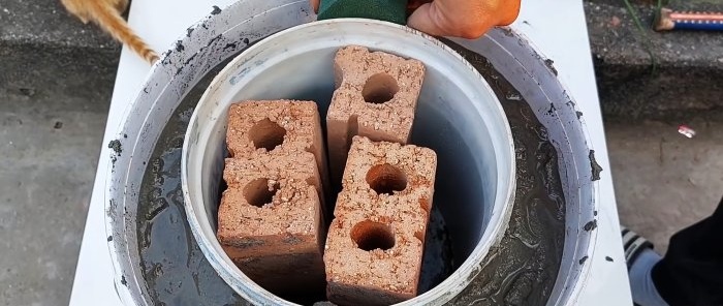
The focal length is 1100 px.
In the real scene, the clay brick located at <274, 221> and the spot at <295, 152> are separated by 8.5 cm, point to point.
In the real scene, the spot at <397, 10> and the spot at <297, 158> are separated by 20.6 cm, point to point.
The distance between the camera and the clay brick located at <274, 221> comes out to 114.7 cm.
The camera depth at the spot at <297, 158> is 118.4 cm.
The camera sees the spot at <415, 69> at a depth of 121.6 cm.
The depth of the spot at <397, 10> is 123.8 cm.
